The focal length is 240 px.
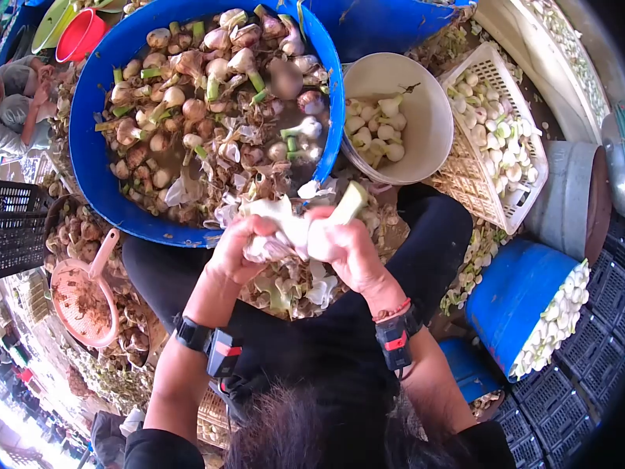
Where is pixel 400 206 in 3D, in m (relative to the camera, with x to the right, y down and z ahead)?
(0.231, -0.071, 0.598)

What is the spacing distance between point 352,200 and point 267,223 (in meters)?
0.103

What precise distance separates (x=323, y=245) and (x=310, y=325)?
0.670 feet

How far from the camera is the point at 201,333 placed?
261mm

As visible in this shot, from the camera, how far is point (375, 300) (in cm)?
30.2

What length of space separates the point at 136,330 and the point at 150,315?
14.5 cm

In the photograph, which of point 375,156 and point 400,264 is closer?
point 400,264

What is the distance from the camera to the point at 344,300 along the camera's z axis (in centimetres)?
44.9

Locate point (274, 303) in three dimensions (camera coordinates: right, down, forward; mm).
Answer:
(-98, 181, 603)

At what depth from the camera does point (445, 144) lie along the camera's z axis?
18.92 inches

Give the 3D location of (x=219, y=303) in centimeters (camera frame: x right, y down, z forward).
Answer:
(-11.7, 8.8, 28.0)

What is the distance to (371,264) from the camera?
0.902 ft

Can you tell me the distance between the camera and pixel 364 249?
268 millimetres

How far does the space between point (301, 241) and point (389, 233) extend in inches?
26.52

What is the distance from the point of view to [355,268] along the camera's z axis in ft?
0.930

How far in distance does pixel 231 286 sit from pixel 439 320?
108.8 cm

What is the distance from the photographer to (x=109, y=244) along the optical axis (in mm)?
359

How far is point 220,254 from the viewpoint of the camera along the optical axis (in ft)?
0.908

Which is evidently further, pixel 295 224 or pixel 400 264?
pixel 400 264

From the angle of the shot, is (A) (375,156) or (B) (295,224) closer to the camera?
(B) (295,224)

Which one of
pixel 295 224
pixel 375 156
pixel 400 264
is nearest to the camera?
pixel 295 224

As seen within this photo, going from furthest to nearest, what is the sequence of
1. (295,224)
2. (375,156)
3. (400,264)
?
(375,156)
(400,264)
(295,224)

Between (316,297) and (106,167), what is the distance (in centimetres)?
64.1
